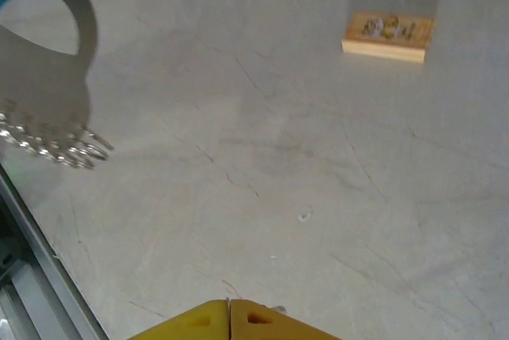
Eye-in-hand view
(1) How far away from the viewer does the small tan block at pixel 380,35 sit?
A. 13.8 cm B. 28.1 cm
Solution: B. 28.1 cm
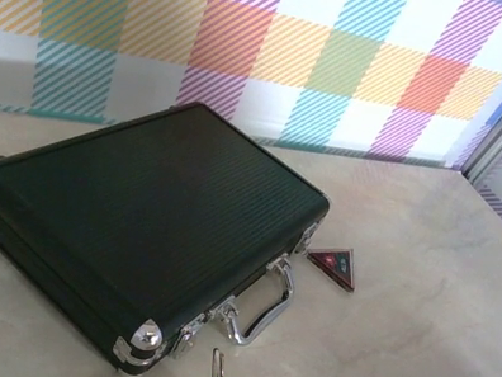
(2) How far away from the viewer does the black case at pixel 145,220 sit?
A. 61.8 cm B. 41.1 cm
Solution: B. 41.1 cm
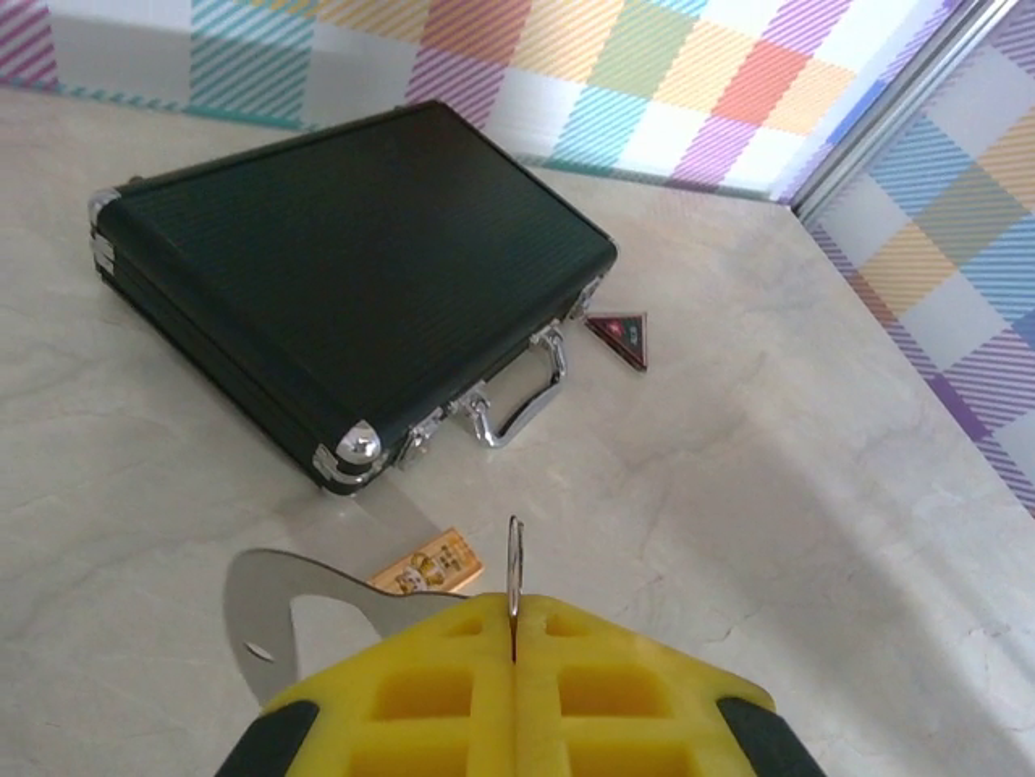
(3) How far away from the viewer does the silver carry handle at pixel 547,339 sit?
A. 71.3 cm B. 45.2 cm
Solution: B. 45.2 cm
